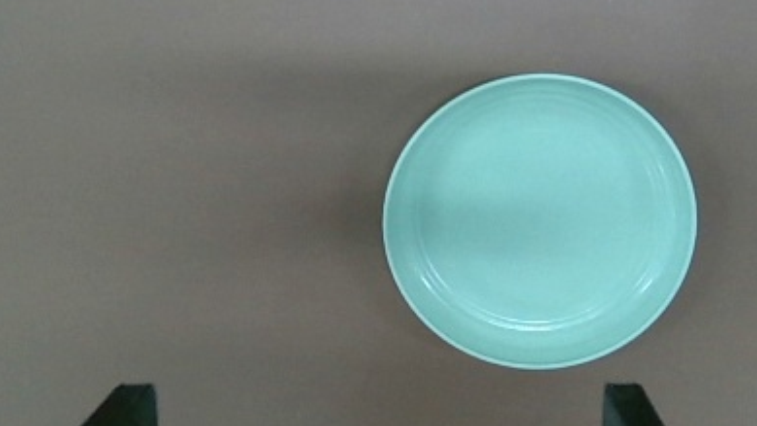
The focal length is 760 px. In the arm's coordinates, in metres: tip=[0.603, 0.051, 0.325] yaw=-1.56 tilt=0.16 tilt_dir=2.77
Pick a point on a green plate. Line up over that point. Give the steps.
Green plate: pixel (540, 218)
Where the gripper would land: (444, 91)
Gap right in the image ≈ 0.061 m
Gap up in the image ≈ -0.086 m
Image right, in the arm's axes = (cos(yaw), sin(yaw)) = (cos(-1.56), sin(-1.56)) = (0.011, -1.000)
Image up, in the arm's axes = (-sin(yaw), cos(yaw)) = (1.000, 0.011)
Move = gap right × image right + gap up × image up = 0.061 × (0.011, -1.000) + (-0.086) × (1.000, 0.011) = (-0.085, -0.062) m
New position = tip + move = (0.603, 0.051) + (-0.085, -0.062) = (0.518, -0.011) m
Distance to move = √((-0.085)² + (-0.062)²) = 0.105 m
Lined up before the move (within 0.02 m)? 0.105 ≥ 0.02, so no
